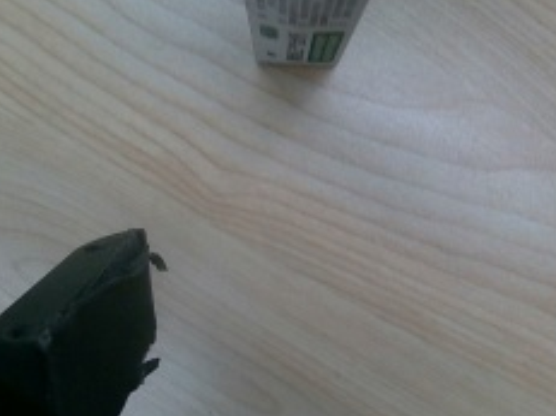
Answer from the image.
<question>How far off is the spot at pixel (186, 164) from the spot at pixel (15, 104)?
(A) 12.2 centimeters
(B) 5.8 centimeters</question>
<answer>B</answer>
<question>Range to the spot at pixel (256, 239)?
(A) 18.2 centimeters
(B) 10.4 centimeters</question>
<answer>A</answer>
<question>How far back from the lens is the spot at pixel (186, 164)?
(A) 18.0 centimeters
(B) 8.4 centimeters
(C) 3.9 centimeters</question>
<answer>A</answer>
